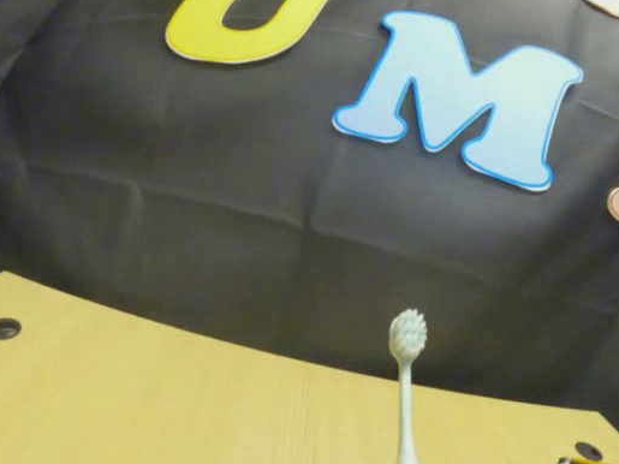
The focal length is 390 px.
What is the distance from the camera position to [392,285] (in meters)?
0.69

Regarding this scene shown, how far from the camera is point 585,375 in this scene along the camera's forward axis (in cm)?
62.5

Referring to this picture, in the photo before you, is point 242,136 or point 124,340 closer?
point 124,340

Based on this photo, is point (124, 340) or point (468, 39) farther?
point (468, 39)

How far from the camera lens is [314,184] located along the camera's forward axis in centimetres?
69.6

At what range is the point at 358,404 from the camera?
0.51 m

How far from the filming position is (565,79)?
0.59 metres

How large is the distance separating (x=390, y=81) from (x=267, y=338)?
1.978ft

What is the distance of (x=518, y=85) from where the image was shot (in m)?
0.61

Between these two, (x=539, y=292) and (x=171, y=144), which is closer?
(x=539, y=292)

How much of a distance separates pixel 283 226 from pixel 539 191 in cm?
48.0

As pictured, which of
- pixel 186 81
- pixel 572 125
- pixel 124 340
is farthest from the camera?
pixel 186 81

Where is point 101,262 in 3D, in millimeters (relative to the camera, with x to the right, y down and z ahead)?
(-454, 46, 744)

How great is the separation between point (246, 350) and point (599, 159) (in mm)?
771

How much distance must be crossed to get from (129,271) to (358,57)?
2.113ft

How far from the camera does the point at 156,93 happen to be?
2.305ft

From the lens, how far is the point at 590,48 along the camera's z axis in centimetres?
56.6

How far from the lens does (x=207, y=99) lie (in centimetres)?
70.3

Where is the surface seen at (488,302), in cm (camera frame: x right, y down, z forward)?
(33.7, 14.5, 65.8)

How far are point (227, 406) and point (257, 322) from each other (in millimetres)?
298

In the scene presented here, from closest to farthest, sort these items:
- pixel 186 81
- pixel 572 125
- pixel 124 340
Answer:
1. pixel 124 340
2. pixel 572 125
3. pixel 186 81

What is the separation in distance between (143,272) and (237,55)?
20.27 inches

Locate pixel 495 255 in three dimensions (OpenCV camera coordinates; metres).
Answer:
(0.340, 0.040, 0.647)
